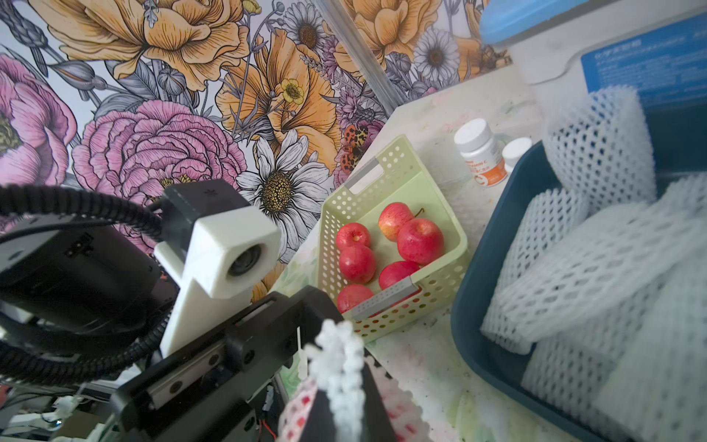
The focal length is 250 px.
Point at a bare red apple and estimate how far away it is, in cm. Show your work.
Position in the image: (357, 260)
Endpoints: (339, 263), (375, 263)
Span in the image = 375 - 339 = 36 px
Real span ≈ 5.7 cm
Distance from the camera = focal length × real span / span in the image = 250 × 5.7 / 36 = 39.6 cm
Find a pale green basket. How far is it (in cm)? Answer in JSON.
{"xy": [406, 185], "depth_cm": 48.8}
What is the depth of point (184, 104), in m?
0.56
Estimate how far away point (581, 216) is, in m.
0.22
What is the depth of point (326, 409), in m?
0.07
